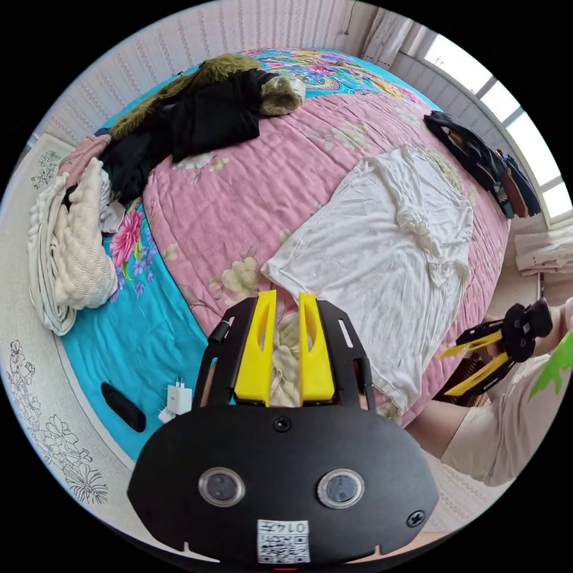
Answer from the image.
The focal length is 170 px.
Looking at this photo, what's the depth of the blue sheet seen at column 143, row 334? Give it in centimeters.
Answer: 24.3 centimeters.
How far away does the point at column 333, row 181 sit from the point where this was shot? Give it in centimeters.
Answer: 27.8 centimeters.
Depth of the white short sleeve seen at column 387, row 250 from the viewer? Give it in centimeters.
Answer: 26.9 centimeters.
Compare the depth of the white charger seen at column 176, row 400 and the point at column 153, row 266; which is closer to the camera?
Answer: The white charger seen at column 176, row 400.
